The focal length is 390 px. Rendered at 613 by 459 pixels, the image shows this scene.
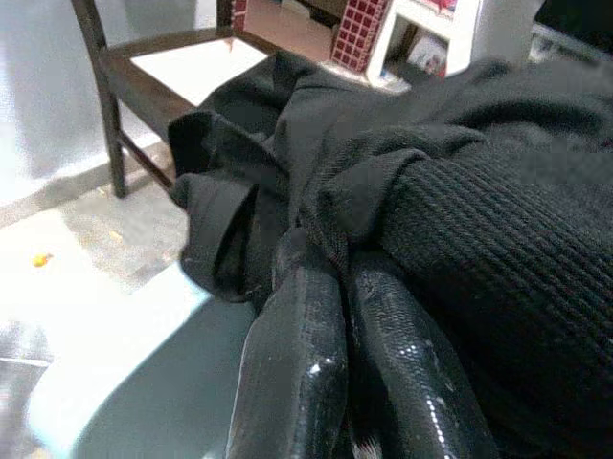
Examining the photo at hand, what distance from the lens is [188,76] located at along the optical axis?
0.741 m

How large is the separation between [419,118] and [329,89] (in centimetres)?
8.9

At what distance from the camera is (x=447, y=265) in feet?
0.218

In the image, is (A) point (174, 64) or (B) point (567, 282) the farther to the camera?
(A) point (174, 64)

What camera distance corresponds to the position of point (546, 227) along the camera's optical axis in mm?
63

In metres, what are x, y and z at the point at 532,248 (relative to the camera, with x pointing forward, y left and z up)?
(0.062, -0.035, -0.003)

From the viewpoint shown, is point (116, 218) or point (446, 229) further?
point (116, 218)

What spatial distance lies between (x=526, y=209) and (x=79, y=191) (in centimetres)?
110.5

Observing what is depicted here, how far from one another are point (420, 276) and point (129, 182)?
1093mm

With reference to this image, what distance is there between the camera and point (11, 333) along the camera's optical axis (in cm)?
76.3

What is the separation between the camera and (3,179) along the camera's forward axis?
843 mm

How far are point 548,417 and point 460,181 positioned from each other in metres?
0.046

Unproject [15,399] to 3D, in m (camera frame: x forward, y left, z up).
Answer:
(0.695, 0.526, -0.303)

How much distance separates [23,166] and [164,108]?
1.475 feet

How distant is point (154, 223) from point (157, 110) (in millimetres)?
418

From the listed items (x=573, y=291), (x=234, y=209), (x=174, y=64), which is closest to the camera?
(x=573, y=291)

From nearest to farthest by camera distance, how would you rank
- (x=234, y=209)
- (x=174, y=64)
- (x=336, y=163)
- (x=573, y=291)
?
(x=573, y=291)
(x=336, y=163)
(x=234, y=209)
(x=174, y=64)

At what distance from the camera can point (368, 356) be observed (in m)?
0.061

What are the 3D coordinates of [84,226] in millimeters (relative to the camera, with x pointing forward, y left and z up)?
(940, 546, 8)

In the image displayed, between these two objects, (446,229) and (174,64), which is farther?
(174,64)

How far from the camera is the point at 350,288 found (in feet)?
0.241

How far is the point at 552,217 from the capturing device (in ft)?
0.209

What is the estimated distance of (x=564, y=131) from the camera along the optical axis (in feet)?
0.319
